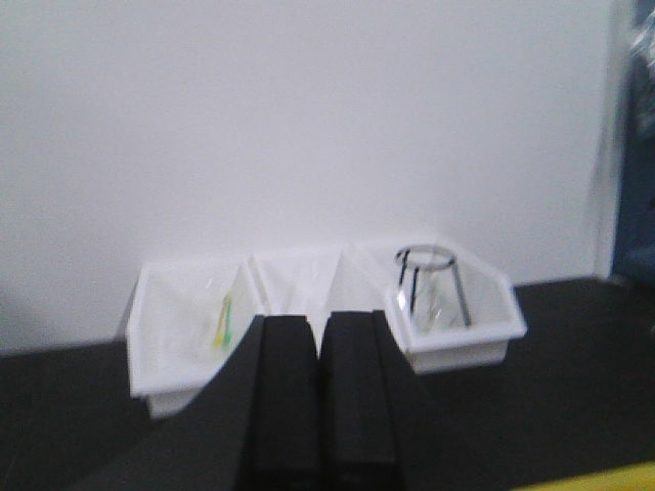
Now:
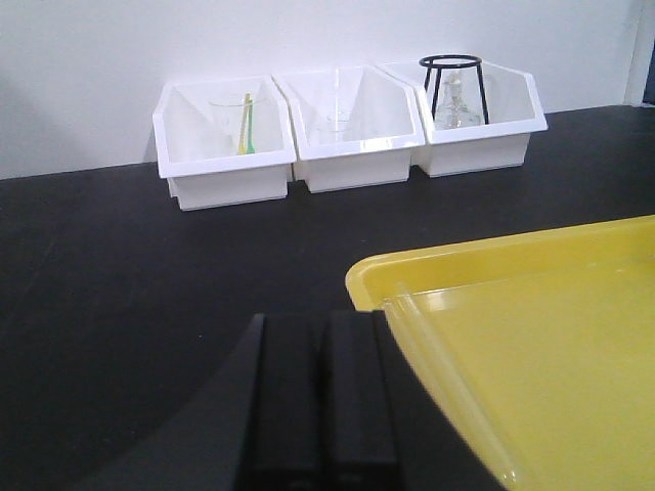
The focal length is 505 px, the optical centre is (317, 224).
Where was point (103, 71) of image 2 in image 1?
[80, 253]
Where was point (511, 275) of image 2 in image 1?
out of view
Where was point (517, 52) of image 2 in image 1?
[489, 231]
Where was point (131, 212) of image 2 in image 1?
[94, 422]
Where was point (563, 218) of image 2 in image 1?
[547, 452]
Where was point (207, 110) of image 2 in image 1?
[184, 290]
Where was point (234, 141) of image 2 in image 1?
[210, 328]
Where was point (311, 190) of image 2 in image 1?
hidden
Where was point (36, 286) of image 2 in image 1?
out of view
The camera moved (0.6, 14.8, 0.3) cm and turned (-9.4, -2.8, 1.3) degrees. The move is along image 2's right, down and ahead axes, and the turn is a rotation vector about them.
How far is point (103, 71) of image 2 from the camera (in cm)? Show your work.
Same point in image 1: (80, 253)
Lens distortion: small
With the camera's turn undone = (80, 253) rotated by (9.4, 2.8, -1.3) degrees = (109, 175)
Shift in y = 175 - 71 = 104 px
Pixels from centre = 175 - 224 = -49 px
Depth = (focal length * move down - pixels from centre * move ahead) / shift = (505 * 14.8 - (-49) * 0.3) / 104 = (7474 - (-14.7)) / 104 = 7488.7 / 104 = 72.0 cm
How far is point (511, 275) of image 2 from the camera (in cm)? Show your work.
Same point in image 1: out of view, so can't triangulate
Depth ~ 44.2 cm
